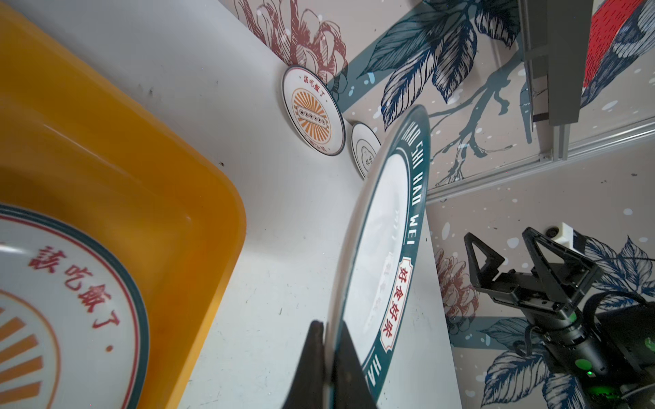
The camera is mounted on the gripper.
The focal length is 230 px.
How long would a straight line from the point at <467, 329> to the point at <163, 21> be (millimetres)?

1011 millimetres

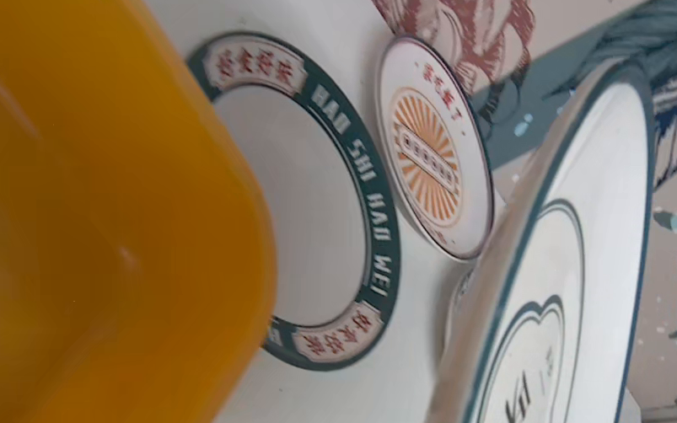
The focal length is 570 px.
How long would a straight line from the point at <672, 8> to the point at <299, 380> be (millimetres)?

407 millimetres

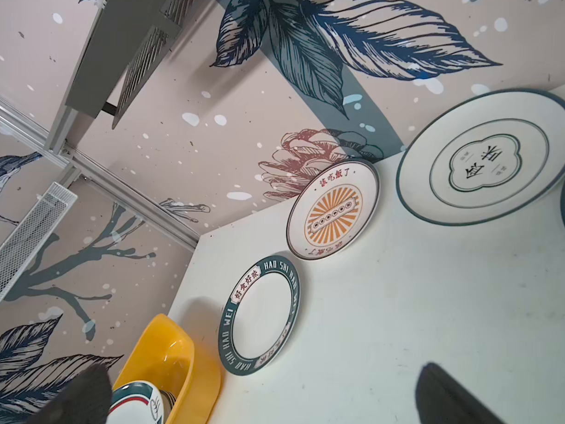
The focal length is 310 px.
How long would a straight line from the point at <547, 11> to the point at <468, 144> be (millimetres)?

140 millimetres

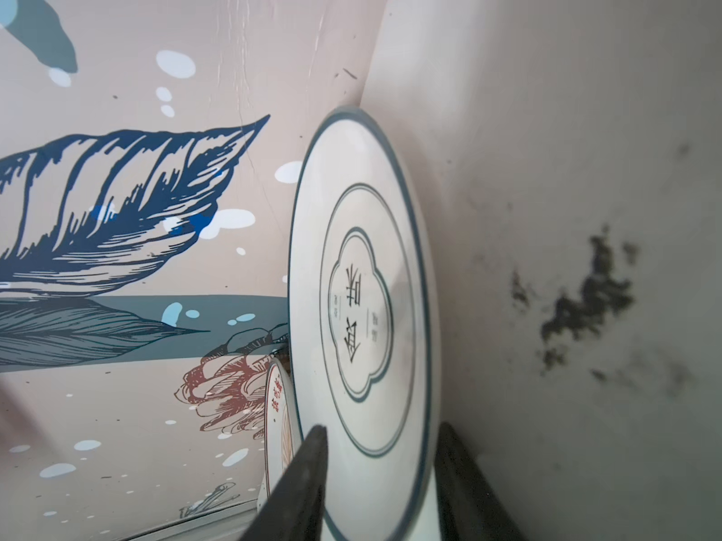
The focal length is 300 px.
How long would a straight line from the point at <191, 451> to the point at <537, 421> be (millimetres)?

507 millimetres

